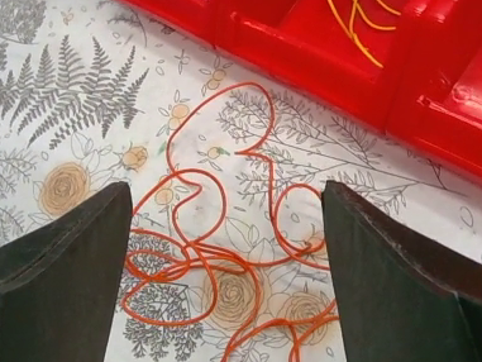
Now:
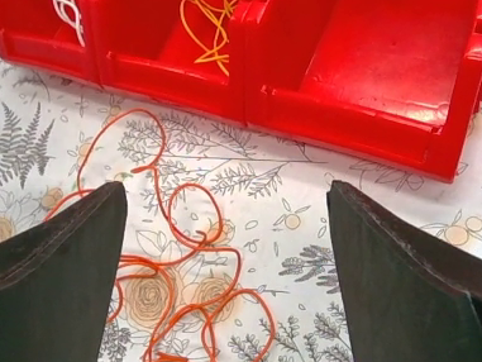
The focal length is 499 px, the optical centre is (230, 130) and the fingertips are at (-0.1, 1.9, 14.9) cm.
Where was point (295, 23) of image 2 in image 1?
[469, 26]
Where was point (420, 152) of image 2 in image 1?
out of view
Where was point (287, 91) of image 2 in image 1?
[445, 108]
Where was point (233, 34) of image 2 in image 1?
[402, 27]
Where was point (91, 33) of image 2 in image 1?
out of view
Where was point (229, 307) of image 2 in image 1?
[321, 331]
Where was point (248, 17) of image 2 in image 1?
[429, 11]
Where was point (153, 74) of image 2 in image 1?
[282, 48]
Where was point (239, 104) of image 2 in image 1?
[384, 109]
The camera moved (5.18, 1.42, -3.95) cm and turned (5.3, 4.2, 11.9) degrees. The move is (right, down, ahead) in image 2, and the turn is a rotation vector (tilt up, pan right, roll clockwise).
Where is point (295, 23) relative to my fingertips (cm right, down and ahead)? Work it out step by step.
Match in image 1: (469, 26)
Lens distortion: small
Without the rotation = (469, 26) rotated by (-5.3, -4.2, -11.9) degrees = (401, 35)
Disparity in x = 401 - 295 = 106 px
Pixels from centre = 401 - 230 = 171 px
Depth = (focal length * move right - pixels from centre * move ahead) / disparity = (499 * 5.18 - 171 * (-3.95)) / 106 = (2584.82 - (-675.45)) / 106 = 3260.27 / 106 = 30.8 cm
Right of the camera = (x - centre x) * depth / focal length = (295 - 230) * 30.8 / 499 = 4.0 cm
Down from the camera = (y - centre y) * depth / focal length = (23 - 130) * 30.8 / 499 = -6.6 cm
Offset = (right, down, depth) - fingertips = (4.0, -6.6, 30.8) - (-0.1, 1.9, 14.9) = (4.1, -8.5, 15.9) cm
Is that point where the fingertips would close? no
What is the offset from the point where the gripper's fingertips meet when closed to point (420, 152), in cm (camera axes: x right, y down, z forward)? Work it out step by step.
Match in image 1: out of view, so can't triangulate
Depth by eye ≈ 25.0 cm
Right of the camera = (x - centre x) * depth / focal length = (420 - 230) * 25.0 / 499 = 9.5 cm
Down from the camera = (y - centre y) * depth / focal length = (152 - 130) * 25.0 / 499 = 1.1 cm
Offset = (right, down, depth) - fingertips = (9.5, 1.1, 25.0) - (-0.1, 1.9, 14.9) = (9.6, -0.8, 10.1) cm
Is that point where the fingertips would close? no
